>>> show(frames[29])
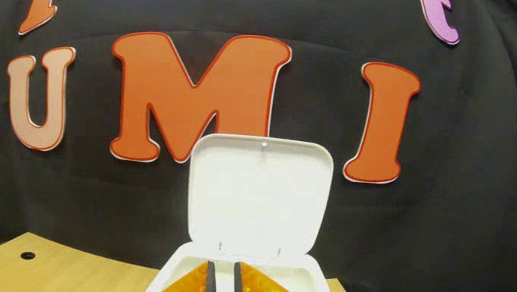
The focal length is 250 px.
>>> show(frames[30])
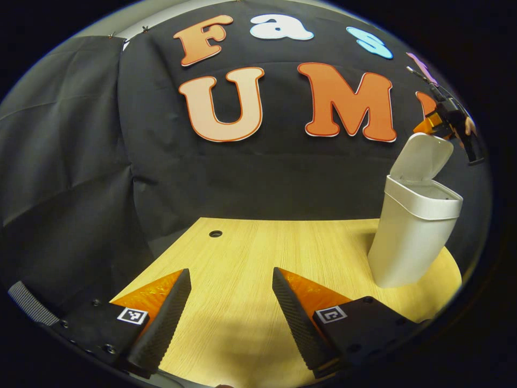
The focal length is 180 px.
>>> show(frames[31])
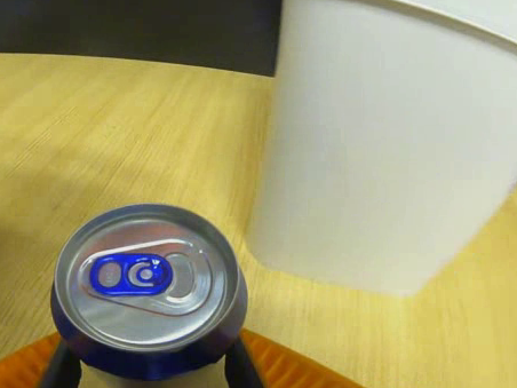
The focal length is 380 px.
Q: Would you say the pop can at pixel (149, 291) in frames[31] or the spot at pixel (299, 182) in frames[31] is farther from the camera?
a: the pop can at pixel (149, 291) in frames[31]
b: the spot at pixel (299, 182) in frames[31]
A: b
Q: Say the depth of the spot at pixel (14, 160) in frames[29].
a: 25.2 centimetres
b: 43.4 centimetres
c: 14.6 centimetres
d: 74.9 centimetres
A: b
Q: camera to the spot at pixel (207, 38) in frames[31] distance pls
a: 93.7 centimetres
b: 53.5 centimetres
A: b
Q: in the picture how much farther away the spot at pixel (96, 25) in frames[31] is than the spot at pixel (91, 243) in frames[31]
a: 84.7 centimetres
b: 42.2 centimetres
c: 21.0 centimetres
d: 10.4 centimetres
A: b
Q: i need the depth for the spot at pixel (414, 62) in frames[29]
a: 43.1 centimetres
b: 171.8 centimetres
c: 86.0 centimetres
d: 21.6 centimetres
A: a
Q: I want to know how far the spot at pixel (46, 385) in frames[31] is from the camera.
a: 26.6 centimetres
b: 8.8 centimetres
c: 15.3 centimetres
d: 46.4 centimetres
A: b
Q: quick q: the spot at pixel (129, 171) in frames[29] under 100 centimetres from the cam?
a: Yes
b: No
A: a
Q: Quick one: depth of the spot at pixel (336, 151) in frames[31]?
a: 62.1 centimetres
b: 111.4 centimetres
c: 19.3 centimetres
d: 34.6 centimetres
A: c
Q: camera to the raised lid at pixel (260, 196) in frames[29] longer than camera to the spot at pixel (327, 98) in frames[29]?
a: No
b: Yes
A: a
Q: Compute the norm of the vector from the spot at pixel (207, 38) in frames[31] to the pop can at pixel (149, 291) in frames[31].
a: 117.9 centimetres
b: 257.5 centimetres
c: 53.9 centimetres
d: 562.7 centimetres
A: c
